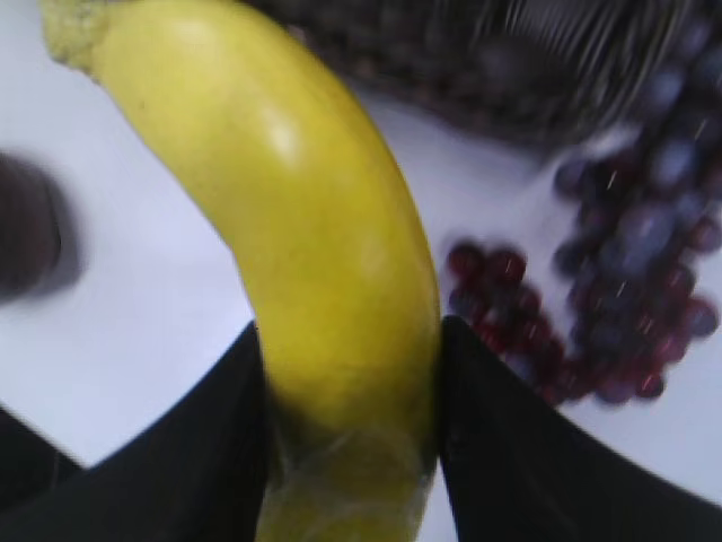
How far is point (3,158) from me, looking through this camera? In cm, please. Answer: 27.8 cm
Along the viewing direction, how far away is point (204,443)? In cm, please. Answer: 7.6 cm
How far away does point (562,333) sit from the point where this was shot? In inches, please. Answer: 11.4 in
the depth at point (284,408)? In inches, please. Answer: 3.8 in
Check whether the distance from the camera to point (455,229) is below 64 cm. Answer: yes
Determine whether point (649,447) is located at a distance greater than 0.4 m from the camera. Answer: no
